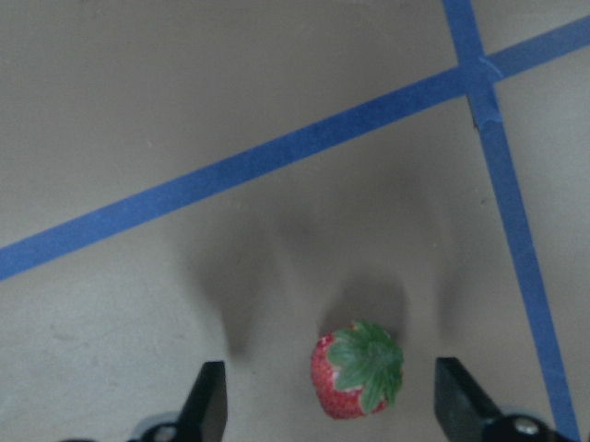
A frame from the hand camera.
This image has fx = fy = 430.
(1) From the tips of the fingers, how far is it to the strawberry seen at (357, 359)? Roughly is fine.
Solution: 1 in.
